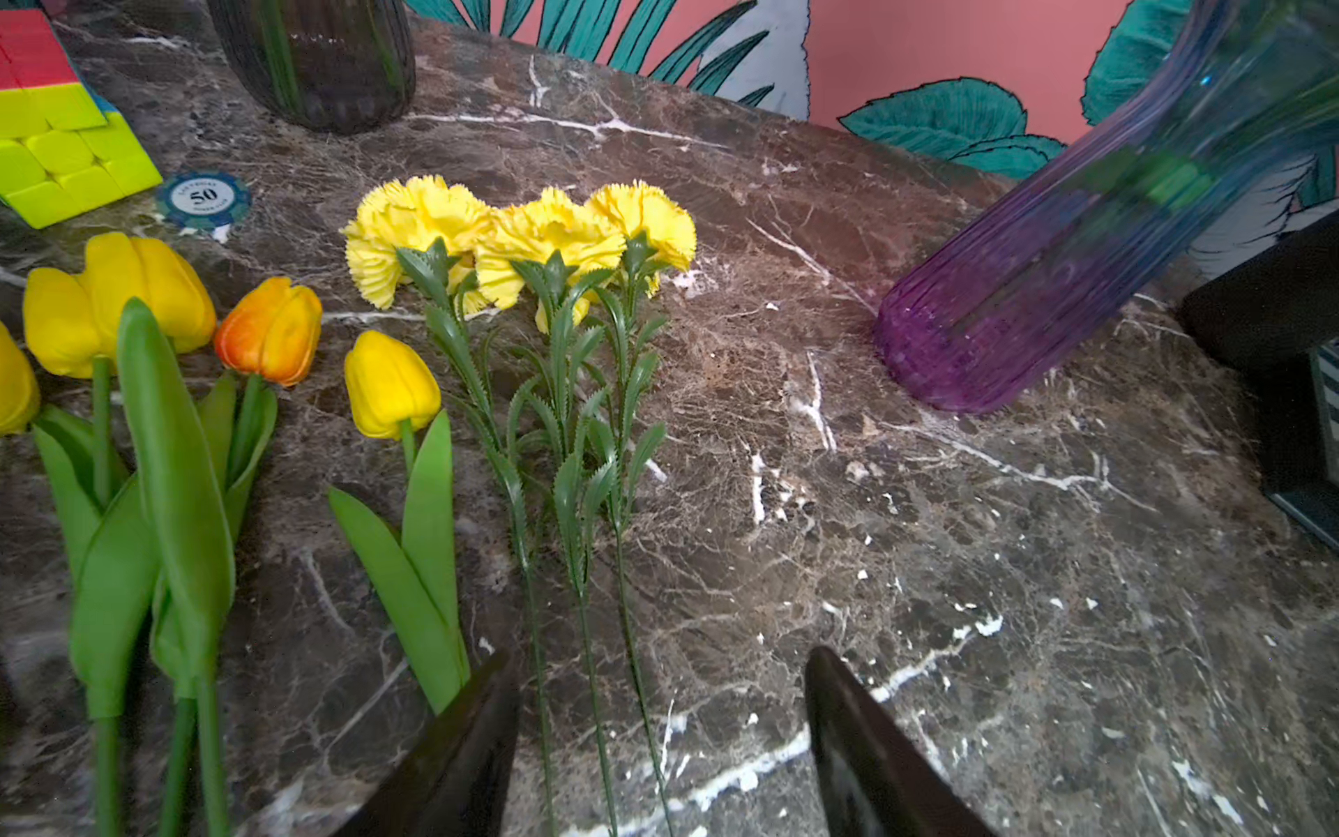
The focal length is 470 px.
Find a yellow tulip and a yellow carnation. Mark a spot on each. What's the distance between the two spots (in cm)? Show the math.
Yellow tulip: at (388, 376), depth ~ 19.8 cm
Yellow carnation: at (546, 228), depth ~ 22.8 cm
Gap across the image ~ 9.1 cm
Depth gap = 22.8 - 19.8 = 3.0 cm
Total distance = sqrt(gap across the image**2 + depth gap**2) = sqrt(9.1**2 + 3.0**2) = 9.6 cm
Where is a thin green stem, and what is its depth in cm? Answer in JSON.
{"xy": [104, 725], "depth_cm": 14.4}
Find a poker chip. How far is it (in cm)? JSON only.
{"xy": [202, 199], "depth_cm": 24.9}
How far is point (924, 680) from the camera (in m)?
0.234
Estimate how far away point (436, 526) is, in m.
0.189
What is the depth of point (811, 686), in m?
0.094
